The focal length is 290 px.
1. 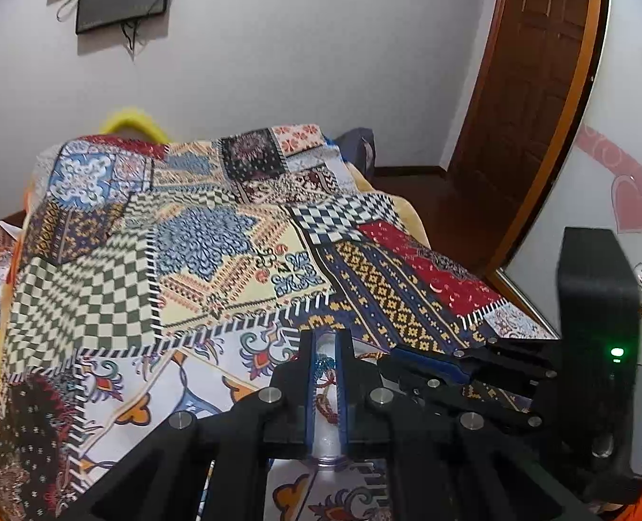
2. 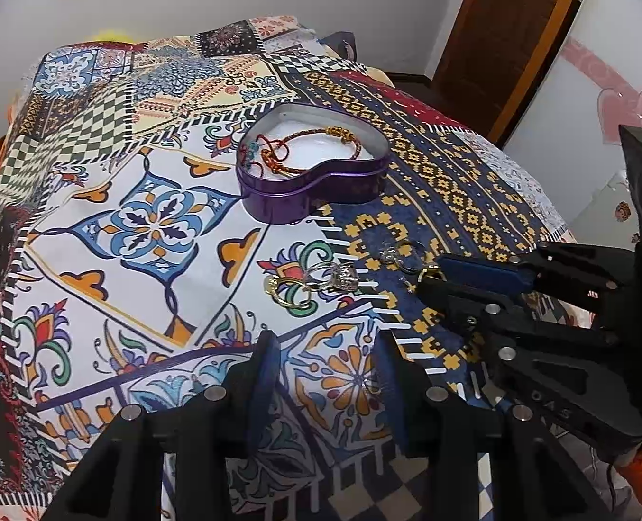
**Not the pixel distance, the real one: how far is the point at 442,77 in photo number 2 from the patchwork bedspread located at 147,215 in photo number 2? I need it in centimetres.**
About 224.3 centimetres.

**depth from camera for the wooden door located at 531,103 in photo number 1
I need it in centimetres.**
About 121.8 centimetres.

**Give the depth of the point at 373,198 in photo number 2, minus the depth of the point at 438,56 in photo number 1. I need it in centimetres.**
-120.0 centimetres.

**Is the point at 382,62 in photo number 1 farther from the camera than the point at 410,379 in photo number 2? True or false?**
True.

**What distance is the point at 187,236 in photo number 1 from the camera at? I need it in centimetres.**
About 30.1 centimetres.

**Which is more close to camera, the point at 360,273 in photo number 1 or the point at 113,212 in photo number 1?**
The point at 360,273 in photo number 1.

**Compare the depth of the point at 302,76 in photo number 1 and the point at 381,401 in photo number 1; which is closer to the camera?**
The point at 381,401 in photo number 1.

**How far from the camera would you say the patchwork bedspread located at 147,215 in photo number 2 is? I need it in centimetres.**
About 17.1 centimetres.

